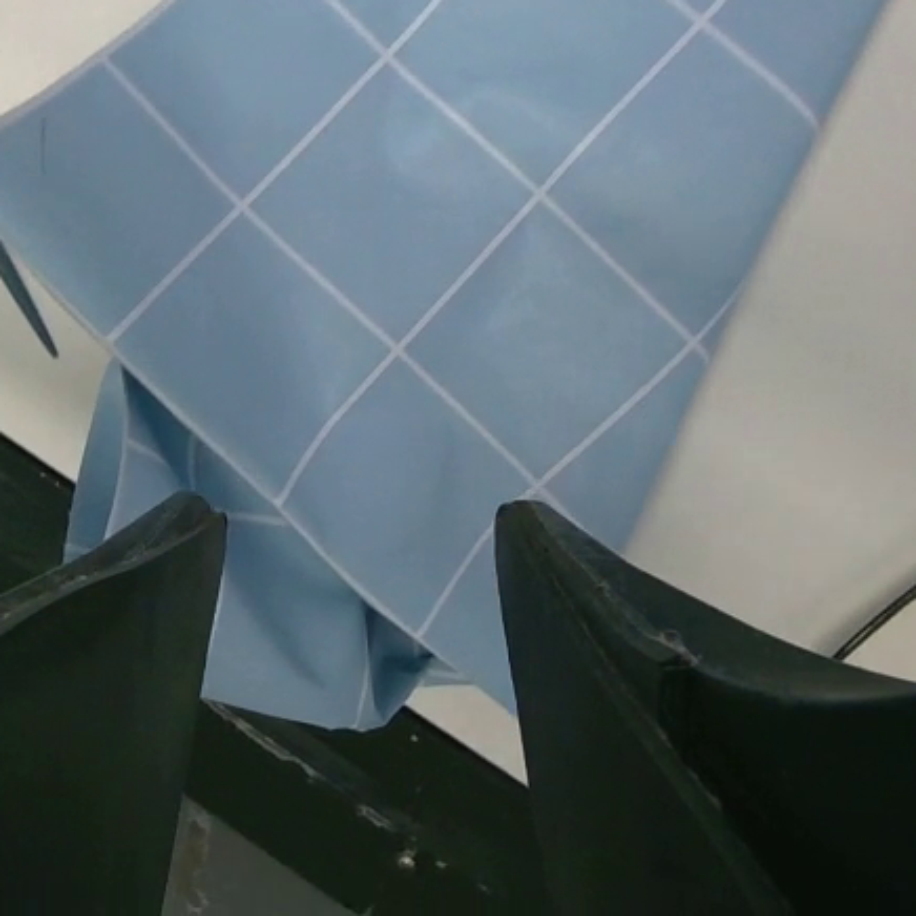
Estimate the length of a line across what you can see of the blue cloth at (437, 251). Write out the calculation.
True size ≈ 26.9 cm
Endpoints: (69, 75), (701, 377)
Size in pixels = √((701 − 69)² + (377 − 75)²) = 700 px
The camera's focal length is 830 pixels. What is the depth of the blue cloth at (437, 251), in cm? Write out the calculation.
Distance from the camera = focal length × true size ÷ size in pixels = 830 × 26.9 ÷ 700 = 31.9 cm
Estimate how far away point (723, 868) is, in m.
0.063
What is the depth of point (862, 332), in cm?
31.9
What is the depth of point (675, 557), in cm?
36.2
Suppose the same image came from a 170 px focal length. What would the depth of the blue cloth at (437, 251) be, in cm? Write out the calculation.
Distance from the camera = focal length × true size ÷ size in pixels = 170 × 26.9 ÷ 700 = 6.5 cm
